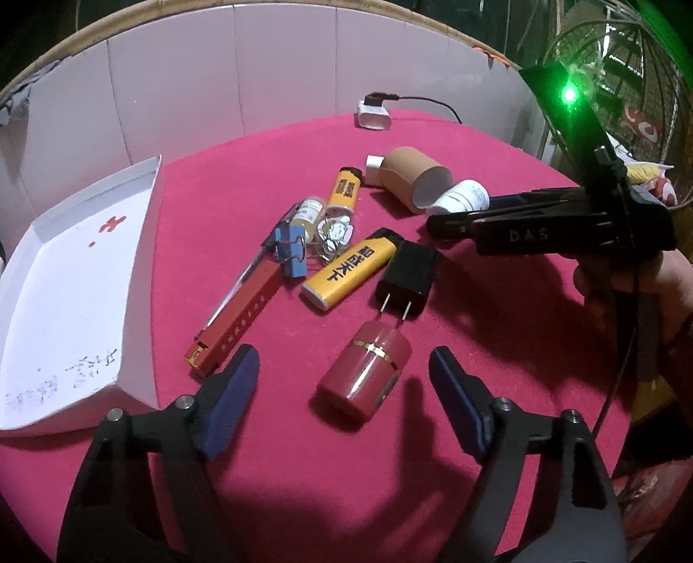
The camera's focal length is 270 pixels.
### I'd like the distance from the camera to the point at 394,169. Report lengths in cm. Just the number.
20.8

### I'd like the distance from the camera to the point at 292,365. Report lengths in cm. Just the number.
13.1

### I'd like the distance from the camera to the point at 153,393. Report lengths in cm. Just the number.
10.7

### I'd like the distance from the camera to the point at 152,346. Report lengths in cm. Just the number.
12.8

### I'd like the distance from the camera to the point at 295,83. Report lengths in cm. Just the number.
34.6

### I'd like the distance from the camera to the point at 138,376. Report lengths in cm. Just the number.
9.7

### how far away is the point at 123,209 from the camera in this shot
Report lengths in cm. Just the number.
23.2

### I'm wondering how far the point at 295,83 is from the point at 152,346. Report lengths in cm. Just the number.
43.2

